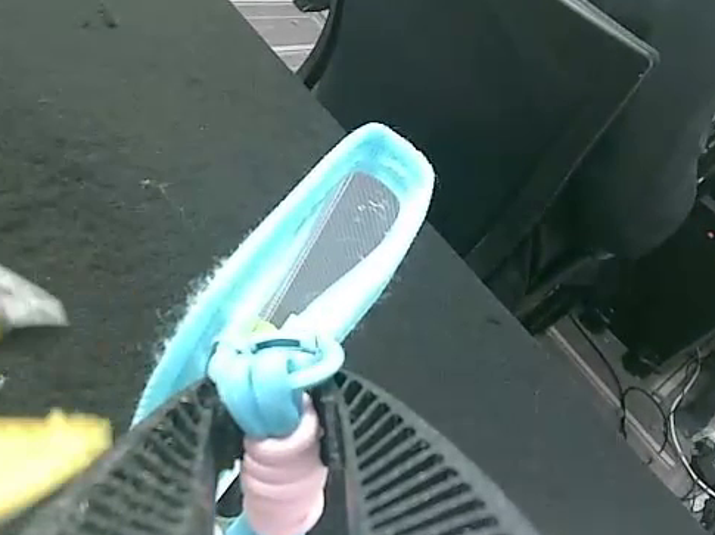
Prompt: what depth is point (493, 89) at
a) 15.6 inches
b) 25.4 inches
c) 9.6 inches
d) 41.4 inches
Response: b) 25.4 inches

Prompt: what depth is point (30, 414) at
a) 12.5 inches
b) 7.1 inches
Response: a) 12.5 inches

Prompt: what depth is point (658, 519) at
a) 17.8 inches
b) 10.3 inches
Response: a) 17.8 inches

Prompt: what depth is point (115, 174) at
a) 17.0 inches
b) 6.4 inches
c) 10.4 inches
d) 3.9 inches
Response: a) 17.0 inches

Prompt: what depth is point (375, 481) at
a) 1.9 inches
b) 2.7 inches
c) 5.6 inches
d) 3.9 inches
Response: d) 3.9 inches

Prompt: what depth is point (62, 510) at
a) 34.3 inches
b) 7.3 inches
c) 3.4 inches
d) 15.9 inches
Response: c) 3.4 inches

